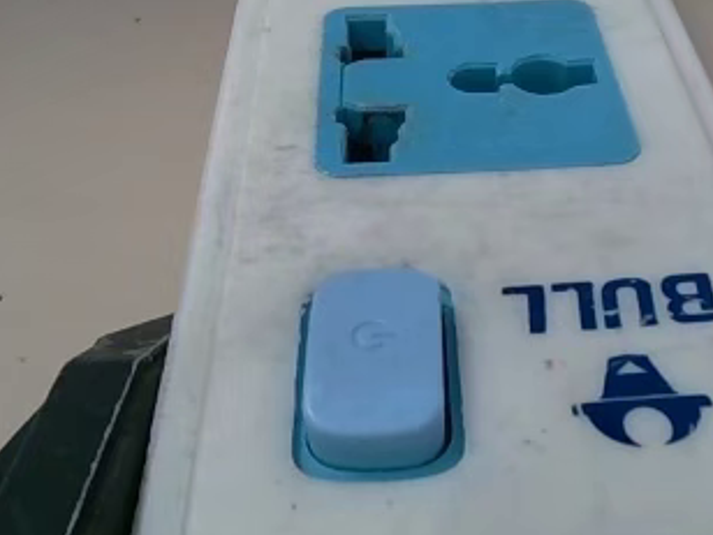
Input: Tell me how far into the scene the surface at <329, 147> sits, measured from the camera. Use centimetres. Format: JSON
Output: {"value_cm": 9.2}
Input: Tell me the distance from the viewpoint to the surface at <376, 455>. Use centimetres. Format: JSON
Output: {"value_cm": 6.5}
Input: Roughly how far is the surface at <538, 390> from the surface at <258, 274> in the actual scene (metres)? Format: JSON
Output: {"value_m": 0.026}
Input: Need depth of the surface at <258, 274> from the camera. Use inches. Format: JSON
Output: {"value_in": 3.1}
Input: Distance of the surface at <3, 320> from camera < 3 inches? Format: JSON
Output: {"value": false}
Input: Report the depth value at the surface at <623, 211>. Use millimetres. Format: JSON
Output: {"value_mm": 82}
